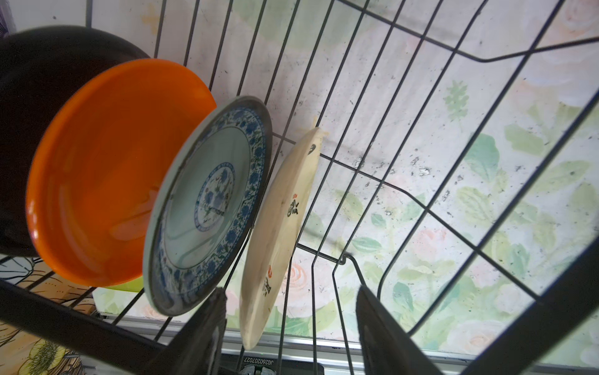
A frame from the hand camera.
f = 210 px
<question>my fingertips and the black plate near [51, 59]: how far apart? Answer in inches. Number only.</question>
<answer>6.3</answer>
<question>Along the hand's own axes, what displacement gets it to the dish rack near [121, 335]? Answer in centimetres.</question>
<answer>9.8 left, 4.2 down and 1.2 forward</answer>
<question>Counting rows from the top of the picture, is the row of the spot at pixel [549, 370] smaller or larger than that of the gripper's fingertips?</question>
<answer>Larger</answer>
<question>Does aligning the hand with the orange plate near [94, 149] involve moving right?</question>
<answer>No</answer>
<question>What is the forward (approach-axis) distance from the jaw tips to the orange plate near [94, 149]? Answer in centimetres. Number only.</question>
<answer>4.7</answer>
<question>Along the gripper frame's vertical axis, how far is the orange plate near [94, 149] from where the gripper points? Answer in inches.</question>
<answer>2.0 up</answer>
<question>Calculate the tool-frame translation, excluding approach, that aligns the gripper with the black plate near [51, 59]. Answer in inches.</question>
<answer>4.6 left and 3.6 up</answer>
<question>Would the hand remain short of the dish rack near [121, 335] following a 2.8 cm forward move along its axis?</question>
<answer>No</answer>
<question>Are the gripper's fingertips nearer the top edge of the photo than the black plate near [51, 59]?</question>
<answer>No</answer>
